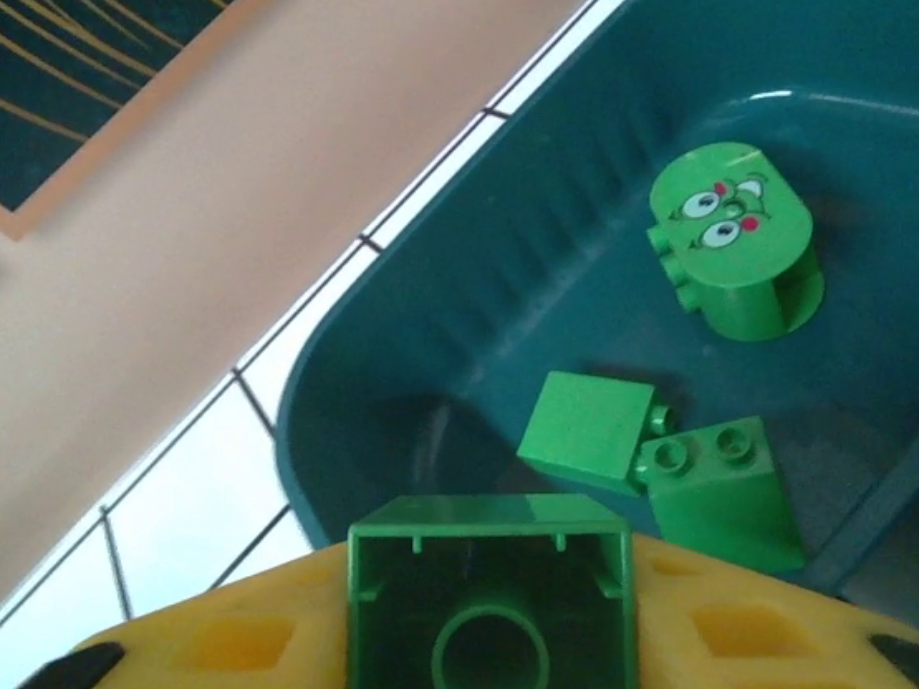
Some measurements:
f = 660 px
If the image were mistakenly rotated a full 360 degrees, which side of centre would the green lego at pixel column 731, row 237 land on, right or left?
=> right
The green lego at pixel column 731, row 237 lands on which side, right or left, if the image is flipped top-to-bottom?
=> right
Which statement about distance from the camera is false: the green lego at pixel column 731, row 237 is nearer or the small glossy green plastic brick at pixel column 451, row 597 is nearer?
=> the green lego is nearer
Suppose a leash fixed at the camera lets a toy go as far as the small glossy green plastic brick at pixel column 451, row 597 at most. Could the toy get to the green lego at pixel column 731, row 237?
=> no
